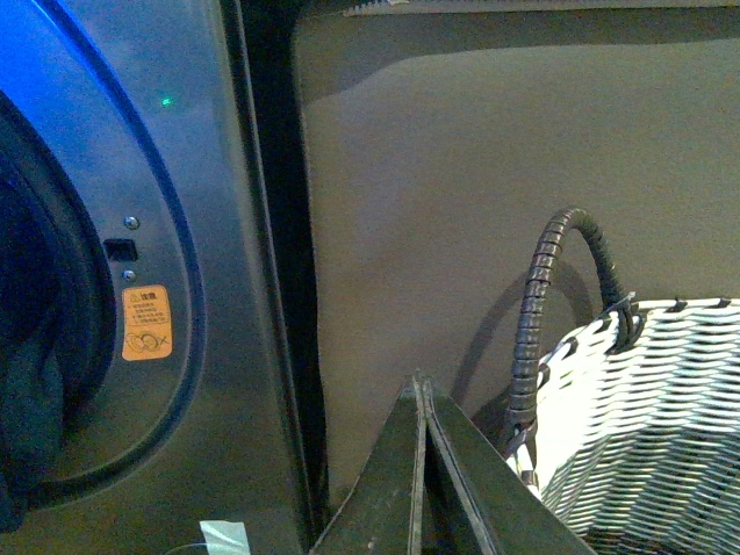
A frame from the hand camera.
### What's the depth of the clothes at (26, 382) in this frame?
34.4 cm.

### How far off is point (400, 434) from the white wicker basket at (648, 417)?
37.5 cm.

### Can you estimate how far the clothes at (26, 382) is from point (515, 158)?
38.4 cm.

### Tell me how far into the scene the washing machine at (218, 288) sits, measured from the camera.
31.0 cm.

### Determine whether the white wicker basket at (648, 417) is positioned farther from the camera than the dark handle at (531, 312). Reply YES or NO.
YES.

